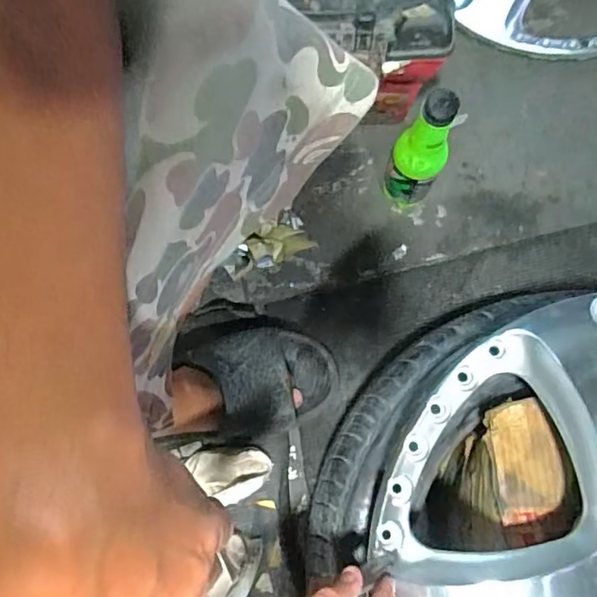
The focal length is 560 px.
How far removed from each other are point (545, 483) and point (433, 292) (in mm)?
278

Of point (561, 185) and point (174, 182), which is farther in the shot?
point (561, 185)

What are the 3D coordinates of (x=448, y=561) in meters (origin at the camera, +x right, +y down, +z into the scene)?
(0.103, 0.179, 0.383)

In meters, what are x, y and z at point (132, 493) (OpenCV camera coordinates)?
(-0.050, 0.058, 0.167)

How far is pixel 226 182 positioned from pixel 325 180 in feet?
1.526

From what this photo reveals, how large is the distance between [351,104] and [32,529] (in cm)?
23.3

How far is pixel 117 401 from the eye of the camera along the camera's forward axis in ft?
0.533

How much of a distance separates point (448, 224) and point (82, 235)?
580 mm

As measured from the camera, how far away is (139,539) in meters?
0.173

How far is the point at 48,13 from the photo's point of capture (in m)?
0.180

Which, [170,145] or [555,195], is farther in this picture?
[555,195]

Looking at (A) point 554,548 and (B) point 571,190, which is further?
(B) point 571,190

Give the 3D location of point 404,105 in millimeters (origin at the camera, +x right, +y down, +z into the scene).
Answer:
(124, -226, 661)

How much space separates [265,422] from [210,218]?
0.362 meters

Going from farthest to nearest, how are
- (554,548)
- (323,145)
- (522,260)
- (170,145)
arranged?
(522,260) → (554,548) → (323,145) → (170,145)

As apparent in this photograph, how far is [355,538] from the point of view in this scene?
18.33 inches

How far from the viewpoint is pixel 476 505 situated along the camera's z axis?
1.606 feet

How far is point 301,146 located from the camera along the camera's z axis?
11.34 inches

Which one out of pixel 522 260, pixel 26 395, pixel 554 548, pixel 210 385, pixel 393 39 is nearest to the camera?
pixel 26 395

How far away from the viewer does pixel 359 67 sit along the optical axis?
28.8 centimetres

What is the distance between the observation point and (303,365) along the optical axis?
64.3 centimetres

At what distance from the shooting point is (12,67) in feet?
0.565

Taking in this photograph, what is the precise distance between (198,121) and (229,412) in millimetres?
389
